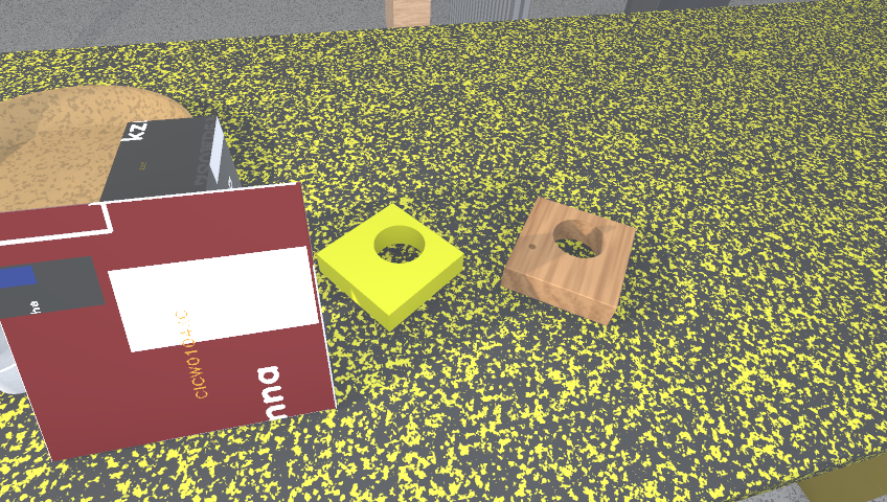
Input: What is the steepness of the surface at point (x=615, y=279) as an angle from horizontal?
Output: 0°.
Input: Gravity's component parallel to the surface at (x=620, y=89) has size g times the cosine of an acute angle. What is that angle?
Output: 90°.
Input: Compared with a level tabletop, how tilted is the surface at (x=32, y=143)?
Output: 1°.
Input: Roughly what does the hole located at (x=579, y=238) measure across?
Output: 3.3cm.
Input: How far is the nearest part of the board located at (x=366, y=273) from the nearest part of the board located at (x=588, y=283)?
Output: 2.6cm.
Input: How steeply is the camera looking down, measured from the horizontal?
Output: 49°.
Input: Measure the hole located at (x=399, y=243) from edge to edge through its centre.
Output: 3.1cm.
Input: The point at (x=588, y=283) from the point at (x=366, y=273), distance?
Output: 12.8cm.
